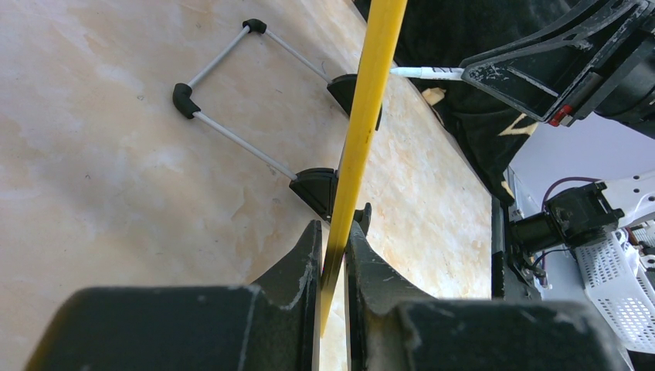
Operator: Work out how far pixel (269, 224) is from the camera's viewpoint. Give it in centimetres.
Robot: 23.2 cm.
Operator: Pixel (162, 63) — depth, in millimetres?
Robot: 228 mm.
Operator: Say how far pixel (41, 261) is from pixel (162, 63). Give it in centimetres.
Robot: 14.7 cm.
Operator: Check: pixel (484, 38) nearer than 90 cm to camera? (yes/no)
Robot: Yes.
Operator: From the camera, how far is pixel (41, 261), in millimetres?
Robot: 139 mm.
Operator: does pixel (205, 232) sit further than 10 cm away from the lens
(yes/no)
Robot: Yes.
